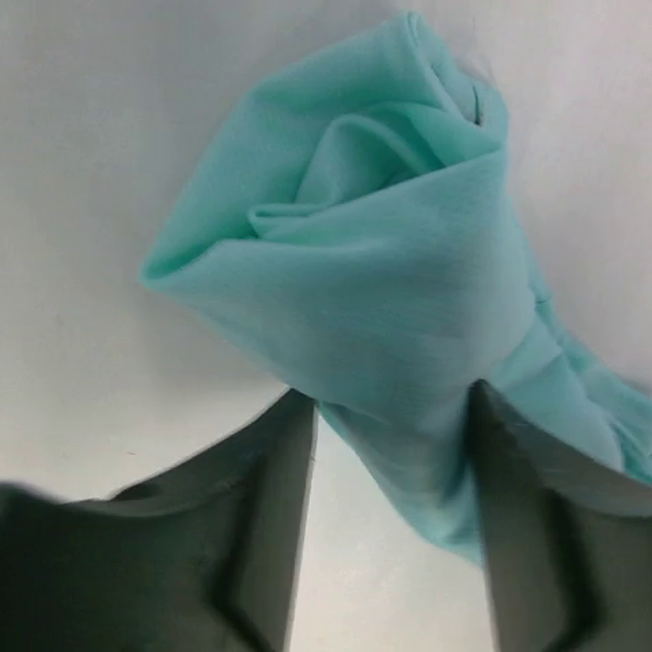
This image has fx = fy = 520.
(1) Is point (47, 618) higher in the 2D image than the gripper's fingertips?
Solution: No.
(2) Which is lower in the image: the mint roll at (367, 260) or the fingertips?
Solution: The fingertips are lower in the image.
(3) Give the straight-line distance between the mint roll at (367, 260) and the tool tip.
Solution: I'd put it at 5.4cm.
